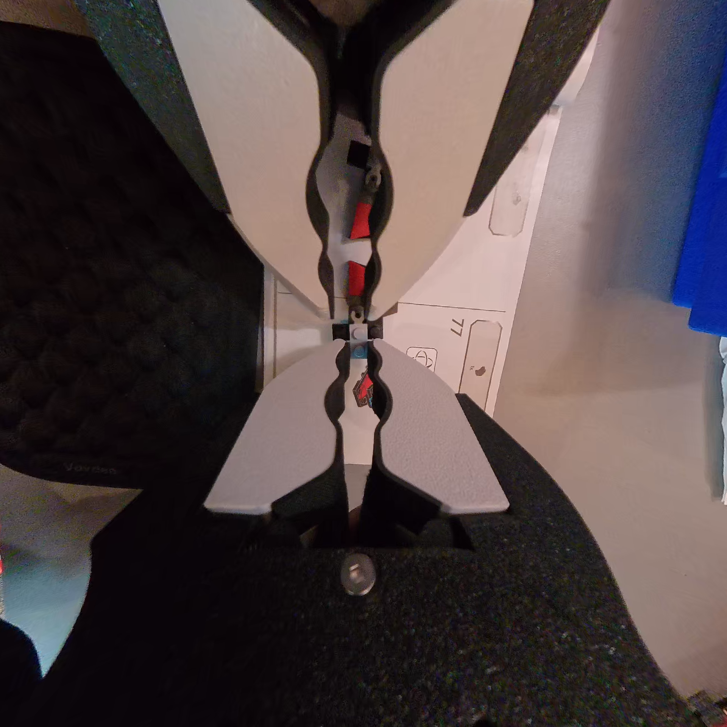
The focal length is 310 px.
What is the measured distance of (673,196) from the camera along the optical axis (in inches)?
5.87

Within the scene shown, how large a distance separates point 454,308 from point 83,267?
6.35 inches

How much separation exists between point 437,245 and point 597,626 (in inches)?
3.56

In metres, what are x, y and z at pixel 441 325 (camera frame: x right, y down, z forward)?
(0.040, -0.020, 0.157)

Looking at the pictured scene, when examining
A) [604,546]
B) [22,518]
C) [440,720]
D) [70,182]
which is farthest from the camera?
[604,546]

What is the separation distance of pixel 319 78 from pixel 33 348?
153mm

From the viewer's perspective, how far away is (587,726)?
36 mm

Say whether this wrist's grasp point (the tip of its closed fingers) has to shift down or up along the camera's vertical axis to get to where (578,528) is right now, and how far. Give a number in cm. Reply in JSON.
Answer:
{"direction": "down", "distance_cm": 4.2}

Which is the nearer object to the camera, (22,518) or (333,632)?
(333,632)

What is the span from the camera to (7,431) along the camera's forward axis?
135 mm

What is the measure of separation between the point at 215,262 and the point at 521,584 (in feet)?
0.45

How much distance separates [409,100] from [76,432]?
0.592 feet

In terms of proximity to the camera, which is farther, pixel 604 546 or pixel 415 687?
pixel 604 546

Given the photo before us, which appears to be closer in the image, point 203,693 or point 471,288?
point 203,693

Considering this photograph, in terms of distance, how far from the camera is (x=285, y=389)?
9.6 cm

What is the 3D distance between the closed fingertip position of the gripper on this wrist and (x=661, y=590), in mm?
293

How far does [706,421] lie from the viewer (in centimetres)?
18.6

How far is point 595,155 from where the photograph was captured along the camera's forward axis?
141 millimetres

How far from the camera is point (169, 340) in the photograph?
13.1 cm

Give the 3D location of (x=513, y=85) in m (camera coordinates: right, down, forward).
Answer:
(0.031, -0.057, 0.063)

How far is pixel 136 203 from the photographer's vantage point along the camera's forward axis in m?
0.12

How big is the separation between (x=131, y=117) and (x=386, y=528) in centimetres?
21.3

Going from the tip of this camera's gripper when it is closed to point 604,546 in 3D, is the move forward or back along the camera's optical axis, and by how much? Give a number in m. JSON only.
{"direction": "forward", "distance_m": 0.064}

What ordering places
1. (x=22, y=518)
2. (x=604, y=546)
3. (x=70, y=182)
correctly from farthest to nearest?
1. (x=604, y=546)
2. (x=22, y=518)
3. (x=70, y=182)

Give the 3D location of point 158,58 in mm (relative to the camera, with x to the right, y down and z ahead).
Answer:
(-38, -57, 57)

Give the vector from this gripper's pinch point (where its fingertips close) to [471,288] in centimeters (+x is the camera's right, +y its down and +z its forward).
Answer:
(5.6, -2.8, 1.0)

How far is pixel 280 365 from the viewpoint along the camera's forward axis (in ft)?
0.51
